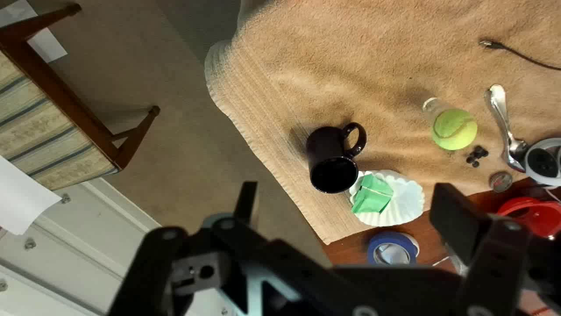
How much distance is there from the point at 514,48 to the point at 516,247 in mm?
544

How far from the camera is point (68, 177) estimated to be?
1.126m

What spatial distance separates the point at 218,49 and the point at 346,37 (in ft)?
0.690

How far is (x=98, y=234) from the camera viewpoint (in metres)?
1.579

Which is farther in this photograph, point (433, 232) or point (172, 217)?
point (172, 217)

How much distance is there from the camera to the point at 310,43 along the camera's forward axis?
19.76 inches

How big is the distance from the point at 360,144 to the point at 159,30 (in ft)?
3.501

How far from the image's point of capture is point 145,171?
1.708 metres

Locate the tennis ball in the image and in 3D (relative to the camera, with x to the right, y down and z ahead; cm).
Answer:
(454,129), at (25.7, -4.5, 48.1)

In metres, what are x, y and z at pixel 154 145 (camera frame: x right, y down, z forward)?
(-0.635, -0.071, 1.599)

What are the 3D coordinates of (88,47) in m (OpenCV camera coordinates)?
(-0.788, -0.452, 1.304)

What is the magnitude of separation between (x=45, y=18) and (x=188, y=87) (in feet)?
1.741

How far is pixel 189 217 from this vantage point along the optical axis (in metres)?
1.920

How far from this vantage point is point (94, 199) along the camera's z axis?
5.404 ft

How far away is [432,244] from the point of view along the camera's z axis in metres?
0.797

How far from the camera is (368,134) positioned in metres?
0.601

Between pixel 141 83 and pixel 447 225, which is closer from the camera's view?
pixel 447 225

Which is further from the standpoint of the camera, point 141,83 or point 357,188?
point 141,83
